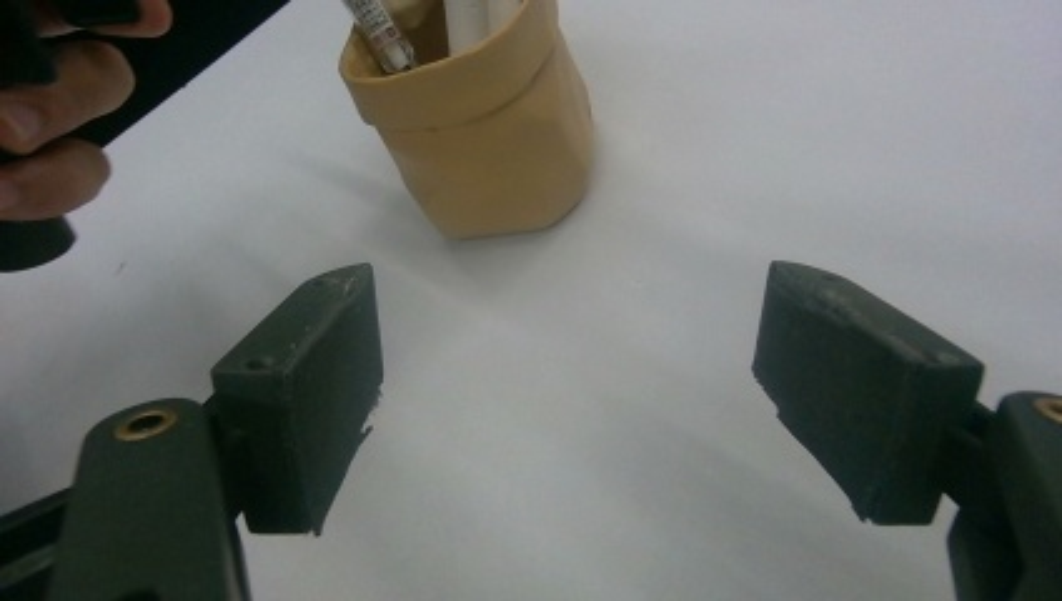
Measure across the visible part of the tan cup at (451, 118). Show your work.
Actual size ≈ 7.8 cm
Opposite edges: (364, 118), (589, 118)
Size in pixels = 589 - 364 = 225 px
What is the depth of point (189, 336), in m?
0.24
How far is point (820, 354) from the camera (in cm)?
8.5
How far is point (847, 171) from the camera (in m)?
0.18
